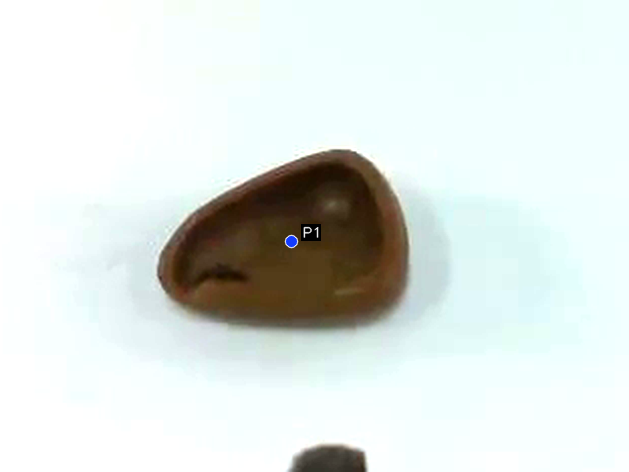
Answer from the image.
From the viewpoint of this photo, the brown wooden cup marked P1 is forty-seven centimetres away.
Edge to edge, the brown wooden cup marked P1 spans six centimetres.
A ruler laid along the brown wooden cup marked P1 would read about nine centimetres.
